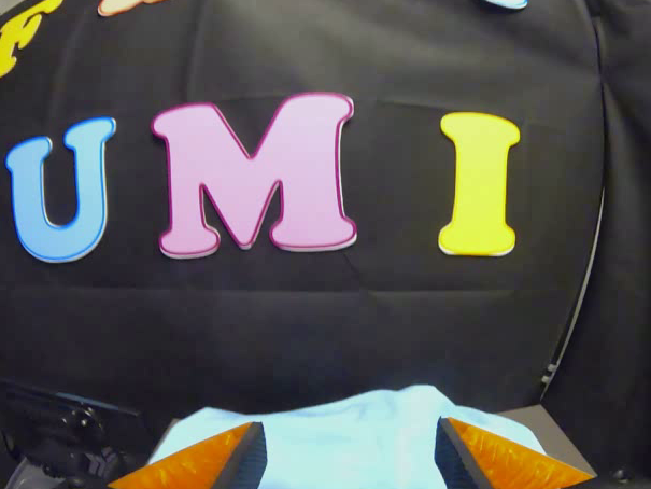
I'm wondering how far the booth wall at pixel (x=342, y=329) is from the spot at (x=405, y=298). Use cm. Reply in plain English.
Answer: About 13.2 centimeters.
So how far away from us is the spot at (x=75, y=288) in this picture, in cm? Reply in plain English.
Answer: 60.7 centimeters from the camera.
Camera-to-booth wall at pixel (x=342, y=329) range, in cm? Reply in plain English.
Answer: Around 63.1 centimeters.
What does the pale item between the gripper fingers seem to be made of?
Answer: Soft fabric
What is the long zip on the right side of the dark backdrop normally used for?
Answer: A zip is normally used to fasten and unfasten two edges of fabric.
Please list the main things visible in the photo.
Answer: Colourful letters, a black backdrop, pale cloth, orange-and-dark gripper fingers
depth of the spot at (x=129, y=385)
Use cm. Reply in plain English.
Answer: Looks like 64.8 centimeters.
